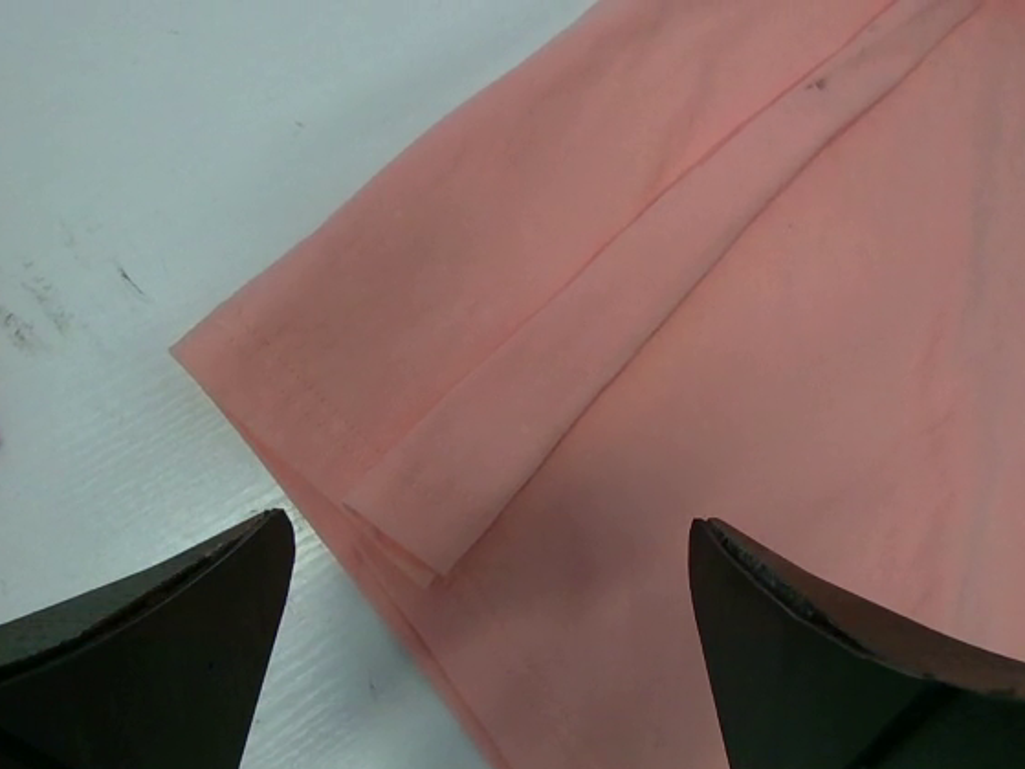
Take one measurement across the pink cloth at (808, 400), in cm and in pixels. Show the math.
Actual size: about 27.1 cm
Opposite edges: (543, 52), (998, 648)
Apparent size = sqrt((998 - 543)^2 + (648 - 52)^2) = 750 px
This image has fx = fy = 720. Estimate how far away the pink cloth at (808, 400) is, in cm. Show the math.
Distance from the camera = focal length * actual size / apparent size = 720 * 27.1 / 750 = 26.0 cm
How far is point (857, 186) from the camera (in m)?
0.272
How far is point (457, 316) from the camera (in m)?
0.246
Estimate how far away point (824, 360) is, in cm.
26.3
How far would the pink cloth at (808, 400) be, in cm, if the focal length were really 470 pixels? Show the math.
Distance from the camera = focal length * actual size / apparent size = 470 * 27.1 / 750 = 17.0 cm
